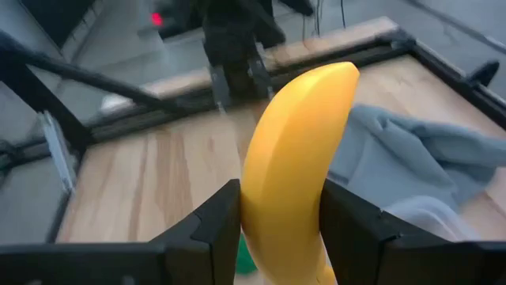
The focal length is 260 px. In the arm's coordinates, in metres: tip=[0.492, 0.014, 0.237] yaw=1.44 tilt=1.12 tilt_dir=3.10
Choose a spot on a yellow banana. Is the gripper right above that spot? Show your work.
Yellow banana: at (296, 182)
Going straight down, the gripper lands at: (278, 187)
Offset right in the picture ≈ 0.007 m
Offset up in the picture ≈ -0.010 m
Picture right, in the arm's axes = (cos(yaw), sin(yaw)) = (cos(1.44), sin(1.44)) = (0.130, 0.991)
Picture up, in the arm's axes = (-sin(yaw), cos(yaw)) = (-0.991, 0.130)
Move = offset right * picture right + offset up * picture up = 0.007 * (0.130, 0.991) + (-0.010) * (-0.991, 0.130) = (0.011, 0.006) m
Target = tip + move = (0.492, 0.014) + (0.011, 0.006) = (0.503, 0.020) m
Length of the move = sqrt(0.011^2 + 0.006^2) = 0.013 m
Lined up (within 0.02 m)? 0.013 < 0.02, so yes
